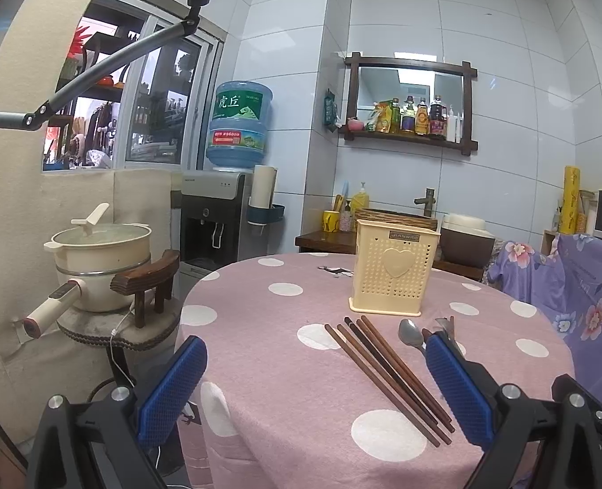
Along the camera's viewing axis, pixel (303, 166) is 118.1 centimetres out.
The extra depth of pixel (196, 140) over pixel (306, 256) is 37.1 centimetres.
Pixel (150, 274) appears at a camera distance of 50.4 centimetres.
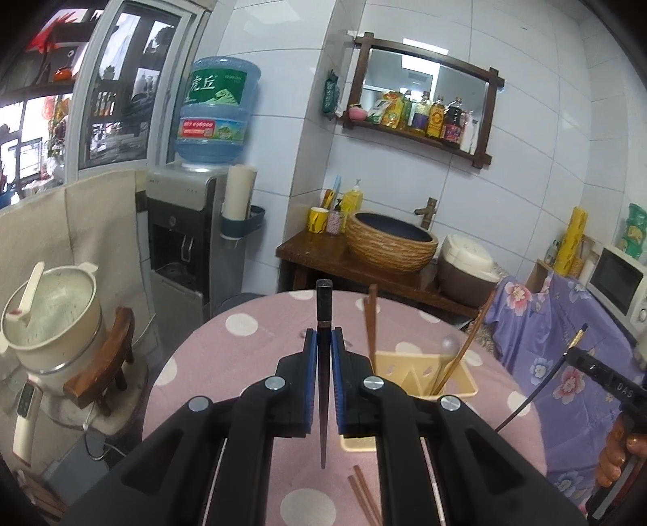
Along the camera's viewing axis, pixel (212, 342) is 43.0 centimetres out.
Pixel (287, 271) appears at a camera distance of 104.3 centimetres.
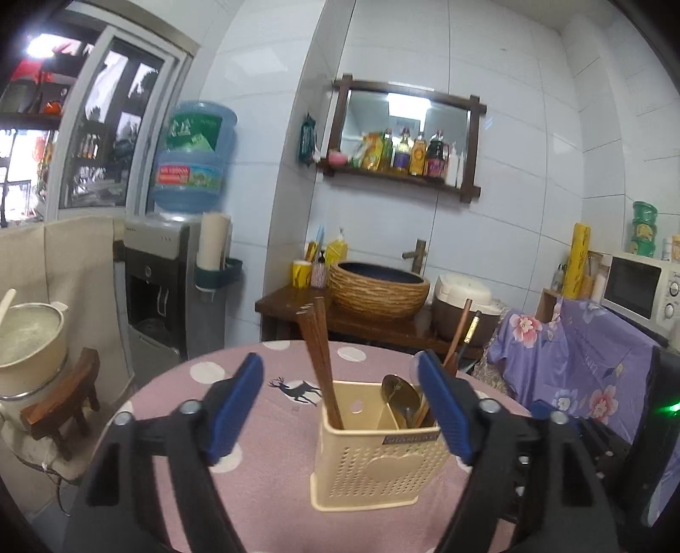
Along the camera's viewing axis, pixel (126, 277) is 71.0 centimetres out.
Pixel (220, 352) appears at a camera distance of 50.8 centimetres.
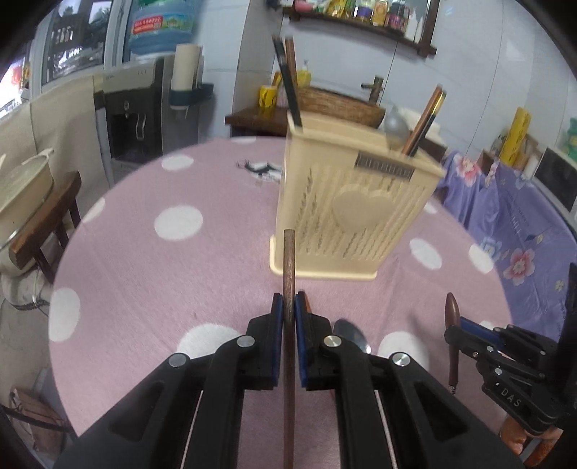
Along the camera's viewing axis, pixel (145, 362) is 14.1 centimetres out.
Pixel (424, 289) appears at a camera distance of 26.0 centimetres.
